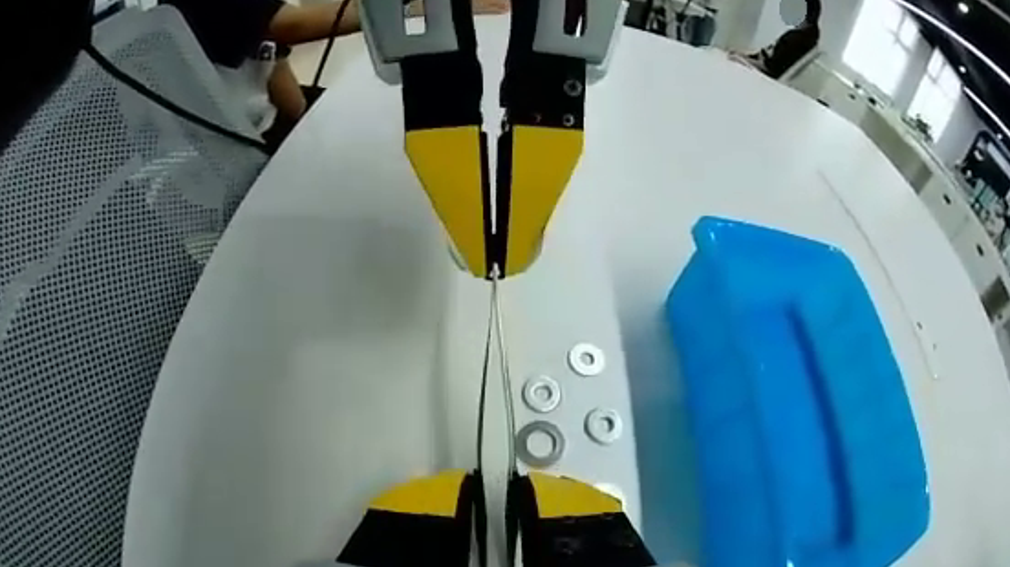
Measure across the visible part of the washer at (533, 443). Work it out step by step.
True span ~ 1.9 cm
Opposite edges: (516, 443), (564, 443)
Apparent span = 564 - 516 = 48 px
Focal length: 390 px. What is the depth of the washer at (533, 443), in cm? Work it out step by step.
Distance = focal length * true span / apparent span = 390 * 1.9 / 48 = 15.4 cm
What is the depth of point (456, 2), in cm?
8.3
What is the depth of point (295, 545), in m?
0.106
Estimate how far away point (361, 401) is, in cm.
14.4
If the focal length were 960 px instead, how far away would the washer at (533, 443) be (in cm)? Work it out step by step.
Distance = focal length * true span / apparent span = 960 * 1.9 / 48 = 38.0 cm
